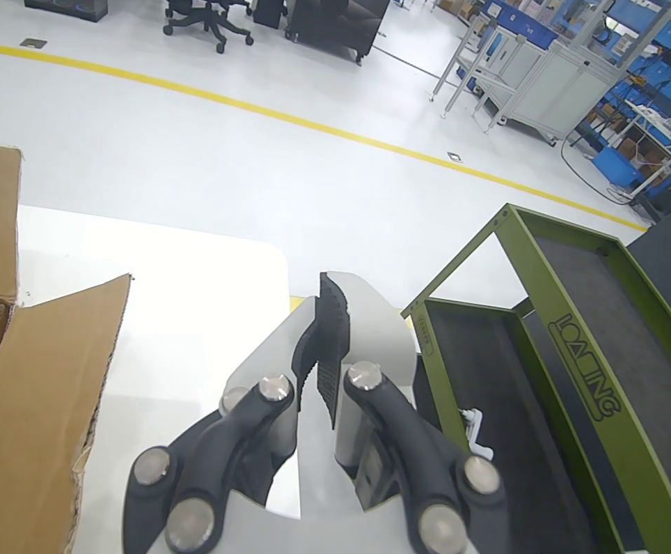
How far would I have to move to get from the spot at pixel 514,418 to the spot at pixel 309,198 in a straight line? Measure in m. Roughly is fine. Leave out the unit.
1.4

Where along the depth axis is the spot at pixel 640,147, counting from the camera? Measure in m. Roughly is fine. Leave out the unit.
3.8

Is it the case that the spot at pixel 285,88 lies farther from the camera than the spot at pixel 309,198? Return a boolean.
True

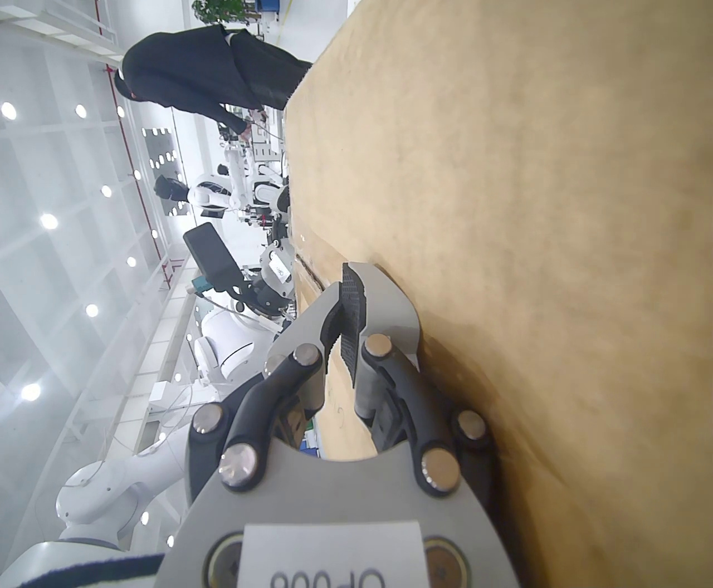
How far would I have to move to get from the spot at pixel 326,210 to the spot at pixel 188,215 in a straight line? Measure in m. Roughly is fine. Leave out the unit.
7.5

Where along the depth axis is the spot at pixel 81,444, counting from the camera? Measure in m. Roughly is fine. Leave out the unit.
4.0

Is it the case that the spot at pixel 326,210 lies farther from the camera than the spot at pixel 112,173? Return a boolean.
False

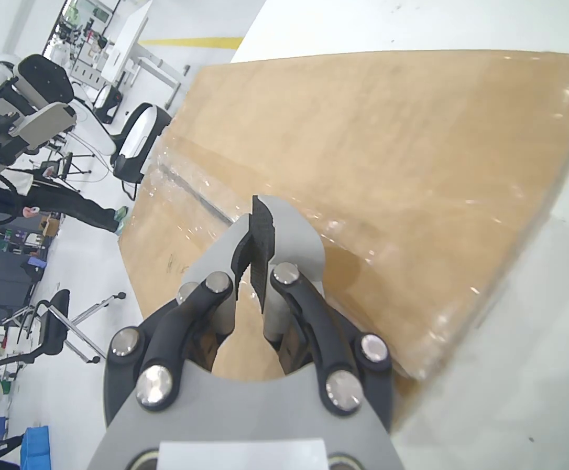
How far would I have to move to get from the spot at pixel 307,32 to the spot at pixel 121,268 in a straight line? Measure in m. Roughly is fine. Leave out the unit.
2.4

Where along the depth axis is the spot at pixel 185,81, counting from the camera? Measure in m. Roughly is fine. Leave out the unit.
1.7

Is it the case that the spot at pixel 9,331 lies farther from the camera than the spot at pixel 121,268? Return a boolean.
True

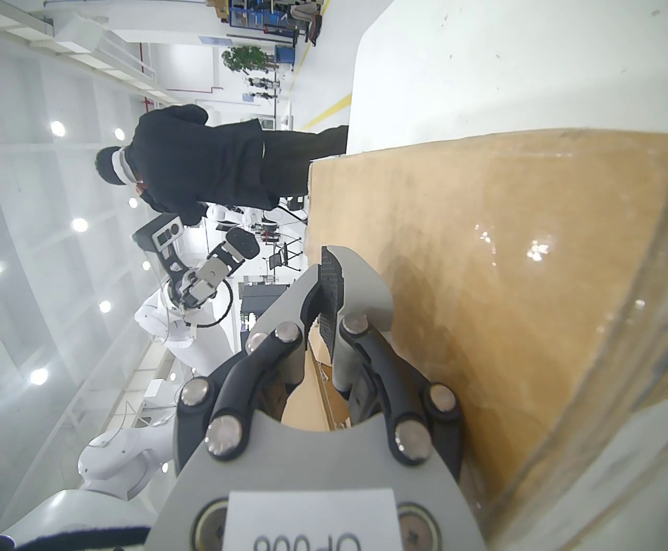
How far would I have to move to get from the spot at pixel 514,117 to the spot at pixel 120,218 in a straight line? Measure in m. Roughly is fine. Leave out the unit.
6.7

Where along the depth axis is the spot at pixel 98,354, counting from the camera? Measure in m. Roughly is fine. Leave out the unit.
4.6

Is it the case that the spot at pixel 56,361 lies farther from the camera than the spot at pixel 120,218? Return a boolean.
False

